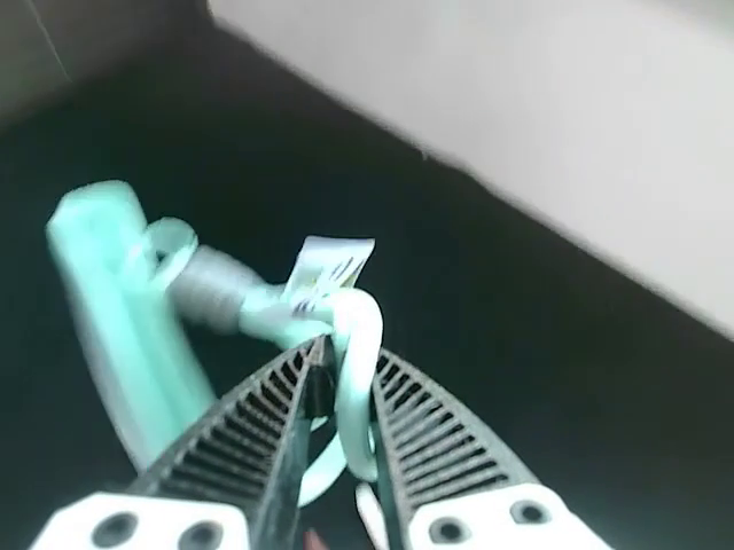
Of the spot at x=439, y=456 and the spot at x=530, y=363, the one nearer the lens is the spot at x=439, y=456.
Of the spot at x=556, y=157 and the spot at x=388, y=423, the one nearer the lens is the spot at x=388, y=423.
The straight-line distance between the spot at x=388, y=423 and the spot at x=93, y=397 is 352 mm.
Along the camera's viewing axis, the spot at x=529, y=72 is 403 mm out.
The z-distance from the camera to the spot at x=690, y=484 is 365 mm.
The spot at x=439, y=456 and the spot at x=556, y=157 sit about 393 mm from each other.
